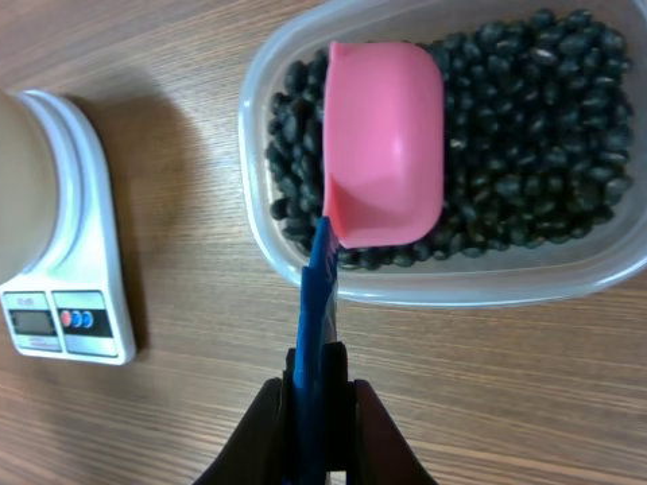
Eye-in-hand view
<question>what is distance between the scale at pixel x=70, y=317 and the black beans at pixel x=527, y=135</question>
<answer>~351 mm</answer>
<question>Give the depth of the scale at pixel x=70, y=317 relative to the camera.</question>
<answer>~349 mm</answer>
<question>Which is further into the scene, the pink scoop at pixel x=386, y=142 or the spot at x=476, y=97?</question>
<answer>The spot at x=476, y=97</answer>
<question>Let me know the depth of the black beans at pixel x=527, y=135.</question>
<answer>~172 mm</answer>
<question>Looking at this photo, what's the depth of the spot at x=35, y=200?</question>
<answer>~282 mm</answer>
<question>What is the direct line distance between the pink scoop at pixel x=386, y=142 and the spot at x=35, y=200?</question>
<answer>~254 mm</answer>
